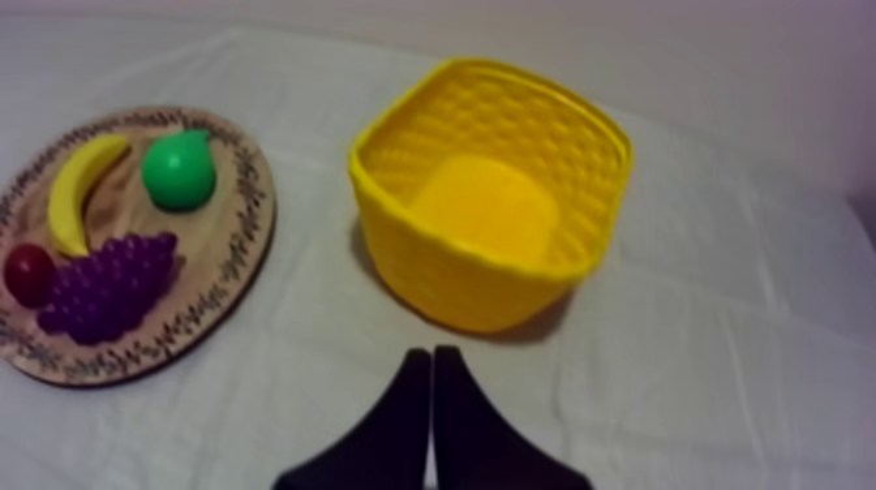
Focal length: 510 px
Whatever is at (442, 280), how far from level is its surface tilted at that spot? 84°
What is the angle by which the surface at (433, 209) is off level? 3°
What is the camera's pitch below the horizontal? 51°
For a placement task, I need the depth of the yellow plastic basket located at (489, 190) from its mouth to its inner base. 0.11 metres
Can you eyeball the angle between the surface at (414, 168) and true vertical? 20°
